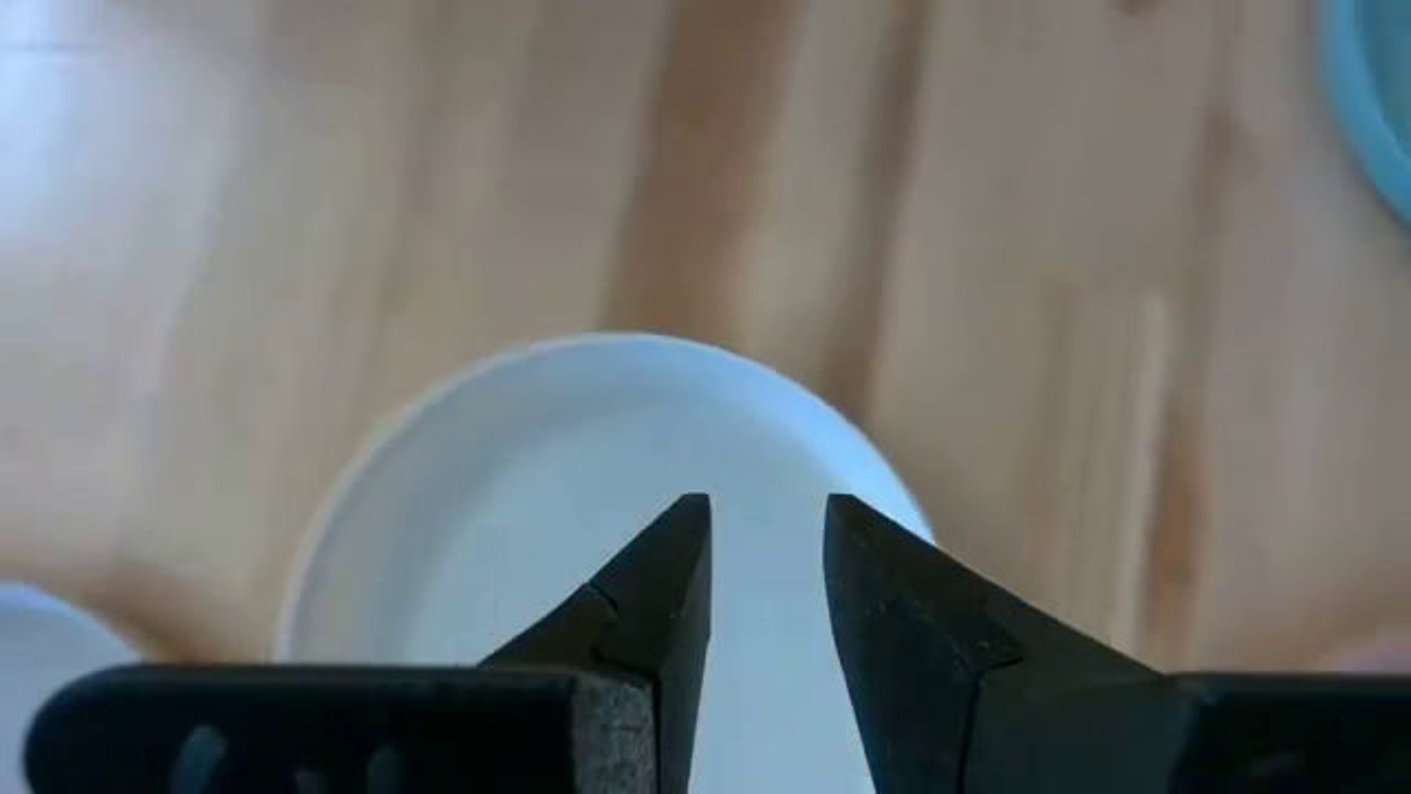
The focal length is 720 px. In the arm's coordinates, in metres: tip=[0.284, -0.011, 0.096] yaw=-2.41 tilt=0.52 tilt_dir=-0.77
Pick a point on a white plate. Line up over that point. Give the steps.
White plate: pixel (554, 486)
Going straight down, the gripper lands at: (760, 525)
Error right in the picture ≈ -0.062 m
Error up in the picture ≈ 0.012 m
Picture right, in the arm's axes = (cos(yaw), sin(yaw)) = (cos(-2.41), sin(-2.41)) = (-0.744, -0.668)
Picture up, in the arm's axes = (-sin(yaw), cos(yaw)) = (0.668, -0.744)
Move = error right * picture right + error up * picture up = -0.062 * (-0.744, -0.668) + 0.012 * (0.668, -0.744) = (0.054, 0.032) m
Goal = tip + move = (0.284, -0.011) + (0.054, 0.032) = (0.338, 0.021) m
Distance to move = sqrt(0.054^2 + 0.032^2) = 0.063 m
Lined up already (within 0.02 m)? 0.063 >= 0.02, so no
